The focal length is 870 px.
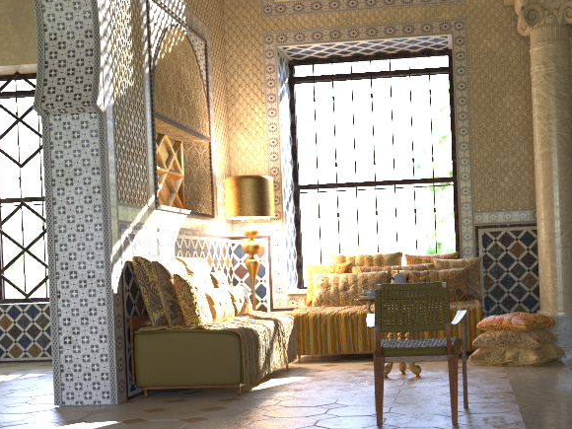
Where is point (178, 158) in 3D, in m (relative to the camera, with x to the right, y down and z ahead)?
(-1.54, -0.80, 12.85)

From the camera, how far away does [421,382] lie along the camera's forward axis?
990 centimetres

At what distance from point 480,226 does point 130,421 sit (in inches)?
283

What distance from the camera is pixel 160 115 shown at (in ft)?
36.9

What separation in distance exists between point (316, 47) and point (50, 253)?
6.57 metres

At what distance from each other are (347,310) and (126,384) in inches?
161

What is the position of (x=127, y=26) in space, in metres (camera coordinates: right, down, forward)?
(-1.80, -2.15, 10.45)

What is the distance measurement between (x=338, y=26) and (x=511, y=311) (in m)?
5.30

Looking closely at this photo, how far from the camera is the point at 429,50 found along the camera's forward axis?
14.8 metres

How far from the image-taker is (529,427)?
6.83 meters

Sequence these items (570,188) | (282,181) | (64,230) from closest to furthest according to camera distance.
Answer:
1. (64,230)
2. (570,188)
3. (282,181)

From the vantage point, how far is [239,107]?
47.4ft

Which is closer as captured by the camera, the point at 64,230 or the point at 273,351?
the point at 64,230

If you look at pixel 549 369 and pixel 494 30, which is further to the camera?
pixel 494 30

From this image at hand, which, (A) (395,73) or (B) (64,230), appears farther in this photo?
(A) (395,73)

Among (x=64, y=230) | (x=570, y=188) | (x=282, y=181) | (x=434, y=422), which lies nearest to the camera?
(x=434, y=422)

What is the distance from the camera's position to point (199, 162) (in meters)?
13.2

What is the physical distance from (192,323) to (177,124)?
3.24 m

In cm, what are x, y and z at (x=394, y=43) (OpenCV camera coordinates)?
(178, -277, 1434)

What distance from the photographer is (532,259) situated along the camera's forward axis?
526 inches

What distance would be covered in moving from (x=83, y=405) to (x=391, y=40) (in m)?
7.76

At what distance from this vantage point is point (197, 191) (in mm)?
13105

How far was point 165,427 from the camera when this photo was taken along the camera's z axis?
780cm
